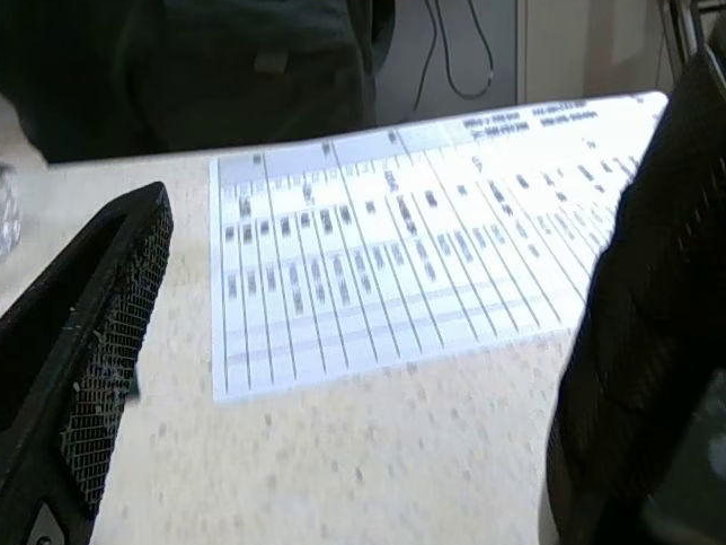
<question>Report the depth value at the printed sheet located at [394, 247]. A rough figure will do.</question>
<answer>about 38 cm</answer>
<question>Report the depth value at point [177, 512]. A rough figure will do.</question>
<answer>about 26 cm</answer>
<question>Report the depth value at point [380, 199]. A rough figure will do.</question>
<answer>about 41 cm</answer>
<question>Report the depth value at point [289, 273]. A rough figure will do.</question>
<answer>about 37 cm</answer>
<question>Report the depth value at point [484, 542]. A rough figure will do.</question>
<answer>about 24 cm</answer>
<question>Report the depth value at point [147, 482]. A rough figure will do.</question>
<answer>about 28 cm</answer>
<question>Which is further off, point [630, 372] or point [374, 169]?</question>
<answer>point [374, 169]</answer>
<question>How far does the printed sheet located at [394, 247] sit from point [380, 199]? A rough figure will do.</question>
<answer>about 5 cm</answer>
